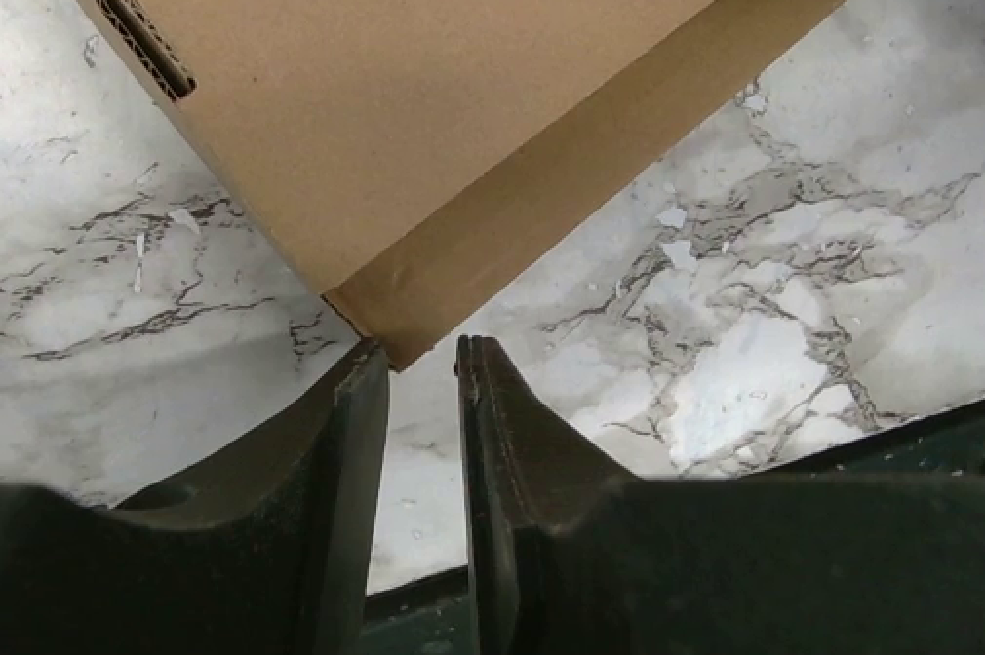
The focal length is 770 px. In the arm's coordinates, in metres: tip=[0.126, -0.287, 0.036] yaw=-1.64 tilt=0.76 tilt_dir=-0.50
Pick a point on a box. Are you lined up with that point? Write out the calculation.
Box: pixel (428, 8)
Spot straight below the gripper: (409, 340)
Error right in the image ≈ -0.002 m
Error up in the image ≈ 0.063 m
Image right, in the arm's axes = (cos(yaw), sin(yaw)) = (cos(-1.64), sin(-1.64)) = (-0.069, -0.998)
Image up, in the arm's axes = (-sin(yaw), cos(yaw)) = (0.998, -0.069)
Move = error right · image right + error up · image up = -0.002 · (-0.069, -0.998) + 0.063 · (0.998, -0.069) = (0.063, -0.002) m
New position = tip + move = (0.126, -0.287) + (0.063, -0.002) = (0.189, -0.289) m
Length of the move = √(0.063² + (-0.002)²) = 0.063 m
Lined up (within 0.02 m)? 0.063 ≥ 0.02, so no
